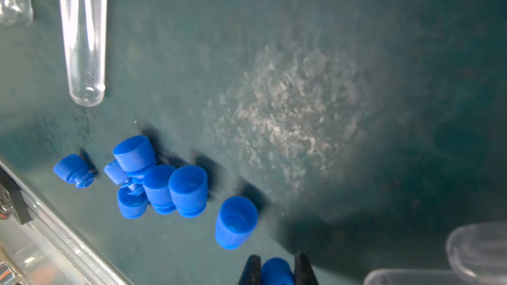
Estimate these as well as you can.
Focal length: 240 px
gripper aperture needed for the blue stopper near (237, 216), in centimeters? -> 1.5 centimetres
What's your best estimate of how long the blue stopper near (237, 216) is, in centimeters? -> 2.1 centimetres
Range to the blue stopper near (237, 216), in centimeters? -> 9.4 centimetres
